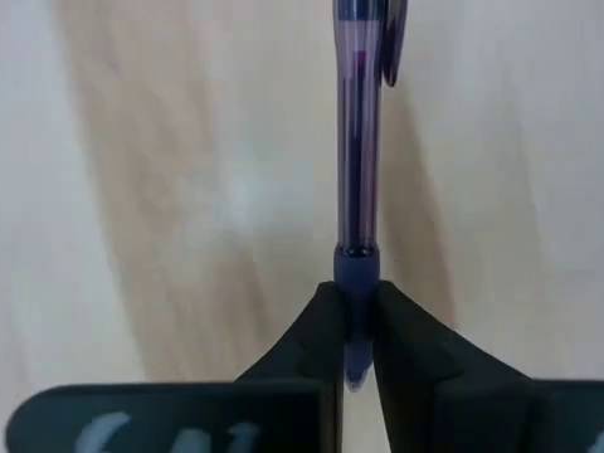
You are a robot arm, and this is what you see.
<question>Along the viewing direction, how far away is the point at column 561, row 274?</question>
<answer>0.111 meters</answer>
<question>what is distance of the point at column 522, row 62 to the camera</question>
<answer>0.108 meters</answer>
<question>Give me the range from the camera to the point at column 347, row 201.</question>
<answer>0.093 meters</answer>
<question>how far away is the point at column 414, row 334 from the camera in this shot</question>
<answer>0.073 meters</answer>
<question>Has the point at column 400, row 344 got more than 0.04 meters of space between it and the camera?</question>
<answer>yep</answer>
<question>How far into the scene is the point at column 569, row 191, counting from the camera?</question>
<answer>0.108 meters</answer>
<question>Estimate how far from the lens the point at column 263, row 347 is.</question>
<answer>0.128 meters</answer>
